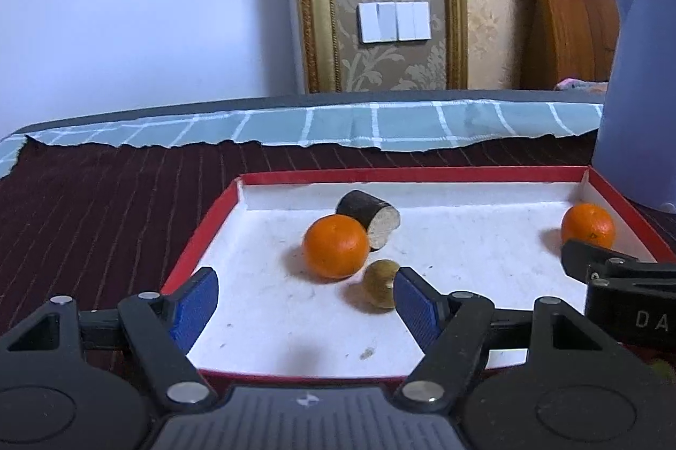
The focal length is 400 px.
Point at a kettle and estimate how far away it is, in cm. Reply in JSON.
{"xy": [651, 154], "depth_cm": 27.5}
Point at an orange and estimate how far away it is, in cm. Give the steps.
Location: (335, 246)
Edges: (304, 255), (368, 238)
Apparent size = sqrt((368 - 304)^2 + (255 - 238)^2) = 66 px
Actual size: about 4.3 cm
Distance = focal length * actual size / apparent size = 400 * 4.3 / 66 = 26.1 cm
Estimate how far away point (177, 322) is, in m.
0.106
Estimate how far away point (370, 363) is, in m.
0.197
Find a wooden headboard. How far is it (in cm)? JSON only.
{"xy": [576, 22], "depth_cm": 86.7}
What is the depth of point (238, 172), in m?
0.420
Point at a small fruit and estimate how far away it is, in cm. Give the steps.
Location: (377, 282)
Edges: (376, 307), (382, 259)
Apparent size = sqrt((382 - 376)^2 + (307 - 259)^2) = 48 px
Actual size: about 2.9 cm
Distance = focal length * actual size / apparent size = 400 * 2.9 / 48 = 24.2 cm
